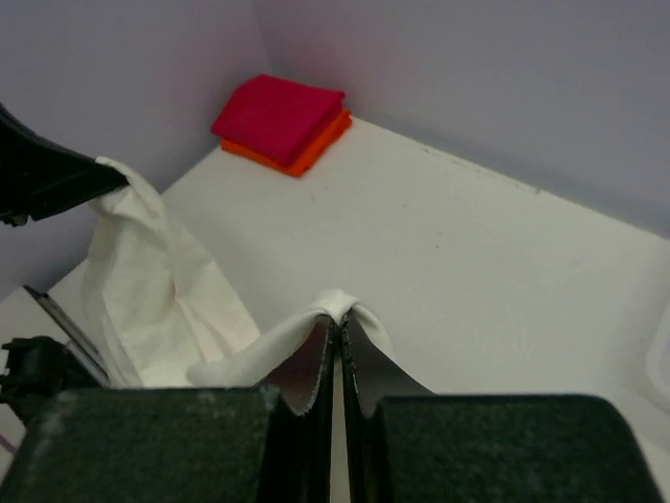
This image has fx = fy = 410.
Operator: What is the distance between the camera and the spot at (526, 391)? In cm, please. Leave out the unit.
Robot: 56.0
Operator: Check whether the distance from the camera to the spot at (398, 38) is below 34 centimetres.
Robot: No.
Operator: Figure out whether the spot at (110, 161) or the spot at (612, 227) is nearer the camera.
Robot: spot at (110, 161)
Operator: Is it the case that the spot at (484, 290) is closer to the camera than the spot at (621, 23)?
Robot: No.
Operator: How far away from the viewer does the spot at (72, 327) sit? In cm, please. Leave out the unit.
Robot: 73.9
Operator: how far apart the spot at (72, 327) and the spot at (398, 38)
In cm, please. Leave out the unit.
Robot: 78.5
Operator: What's the spatial distance between the spot at (484, 290) and the spot at (110, 161)? In cm, please. Leave out the unit.
Robot: 53.8
